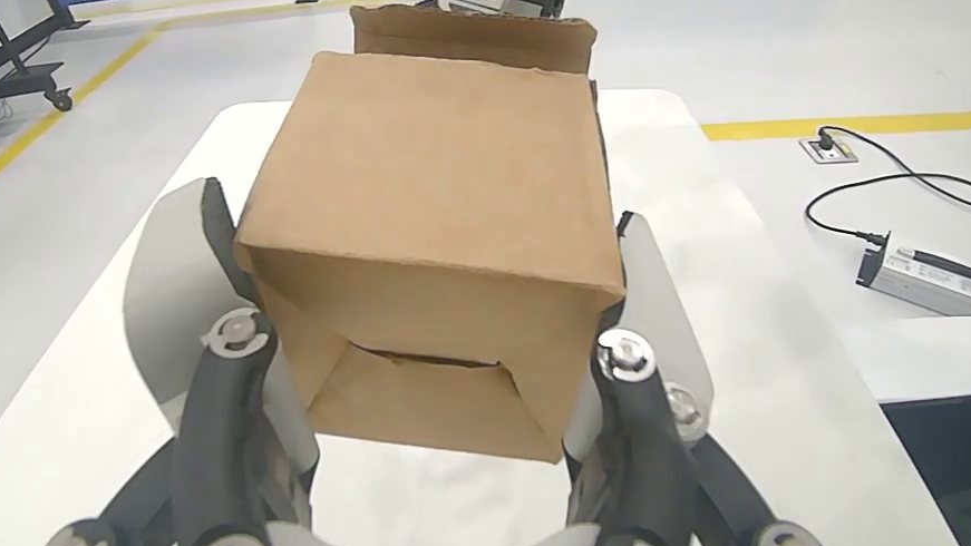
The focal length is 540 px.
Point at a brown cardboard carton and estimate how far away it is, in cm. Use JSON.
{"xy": [427, 243], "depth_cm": 10.3}
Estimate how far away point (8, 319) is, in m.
1.32
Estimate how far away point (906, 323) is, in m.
0.67
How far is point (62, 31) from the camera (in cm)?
310.9
